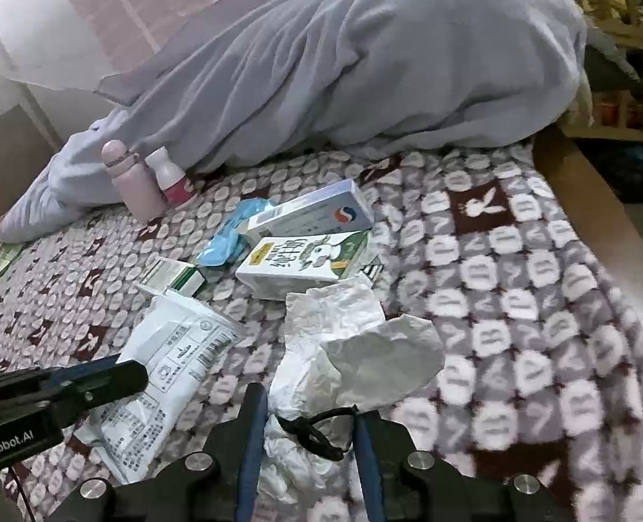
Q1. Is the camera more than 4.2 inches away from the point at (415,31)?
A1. yes

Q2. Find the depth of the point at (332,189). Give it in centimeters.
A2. Somewhere near 29.2 centimeters.

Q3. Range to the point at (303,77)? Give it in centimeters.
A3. The point at (303,77) sits about 34.9 centimeters away.

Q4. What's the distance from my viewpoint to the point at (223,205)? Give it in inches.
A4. Around 19.6 inches.

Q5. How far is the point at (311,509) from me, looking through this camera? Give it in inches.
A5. Roughly 5.7 inches.

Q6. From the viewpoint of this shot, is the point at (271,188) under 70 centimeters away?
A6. yes

